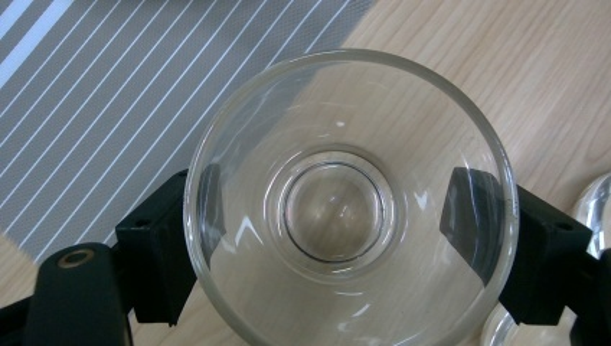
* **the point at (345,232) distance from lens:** 13.5 centimeters
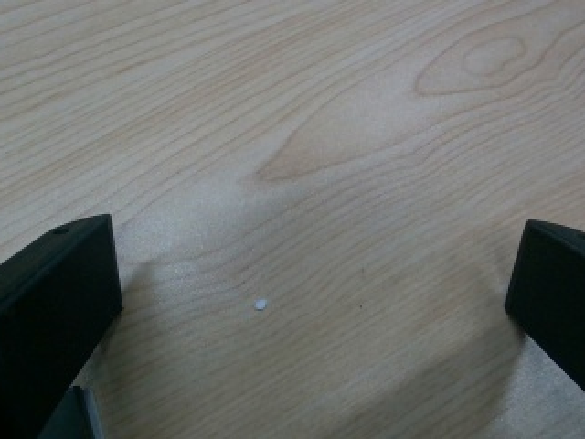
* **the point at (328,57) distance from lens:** 12.9 centimeters
